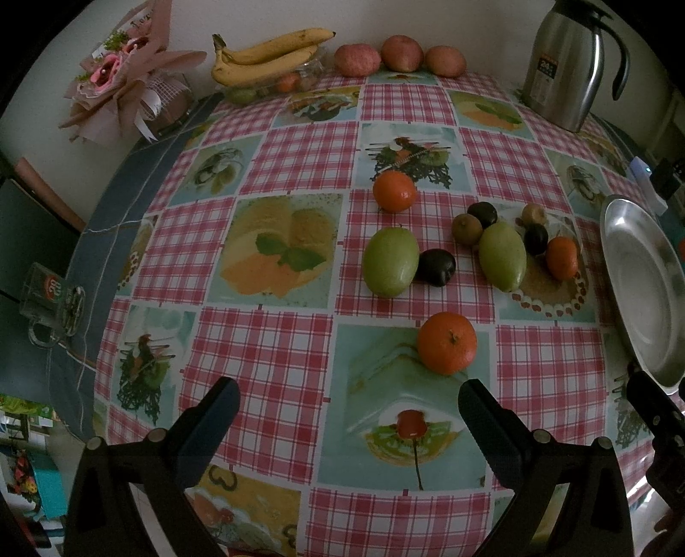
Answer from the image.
**Question:** How wide is the green apple located at <391, 254>, so I know how far to open the claw? Give it in millimeters. A rough figure will do.
**Answer:** roughly 38 mm

**Question:** What distance separates the green apple located at <391, 254> from the camera? Give it in millimeters. A rough figure will do.
**Answer:** roughly 172 mm

